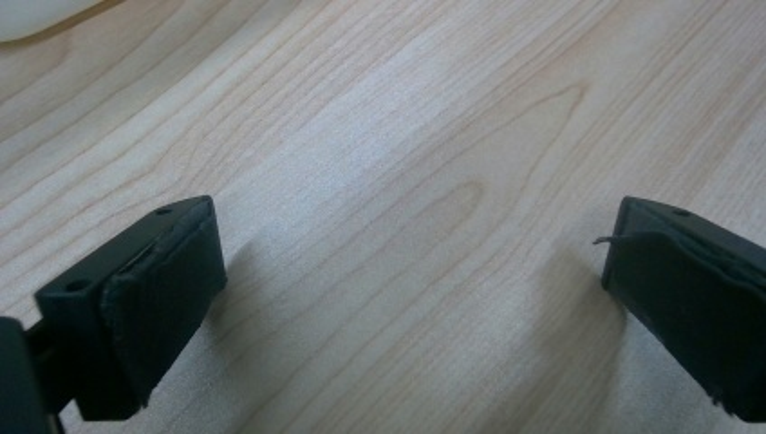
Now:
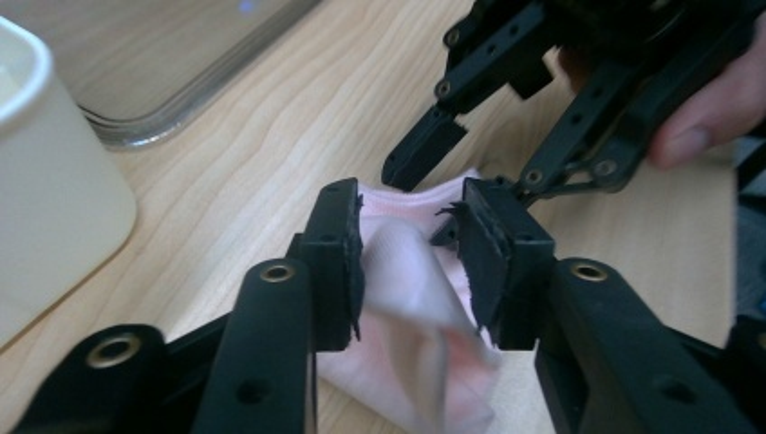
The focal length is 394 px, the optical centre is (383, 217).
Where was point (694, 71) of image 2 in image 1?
out of view
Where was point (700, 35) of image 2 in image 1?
out of view
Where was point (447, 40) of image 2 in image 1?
out of view
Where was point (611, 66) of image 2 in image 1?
out of view
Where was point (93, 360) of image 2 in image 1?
on the gripper
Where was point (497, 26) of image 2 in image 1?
out of view
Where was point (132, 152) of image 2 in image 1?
out of view
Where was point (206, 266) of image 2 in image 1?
out of view
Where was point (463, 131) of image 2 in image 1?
out of view
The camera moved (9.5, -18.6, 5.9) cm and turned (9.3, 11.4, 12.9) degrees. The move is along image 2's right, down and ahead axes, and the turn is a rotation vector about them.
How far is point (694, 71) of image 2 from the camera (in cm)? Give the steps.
Same point in image 1: out of view, so can't triangulate
Estimated depth ≈ 11.6 cm
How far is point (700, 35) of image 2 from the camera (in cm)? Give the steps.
Same point in image 1: out of view, so can't triangulate
Estimated depth ≈ 11.6 cm
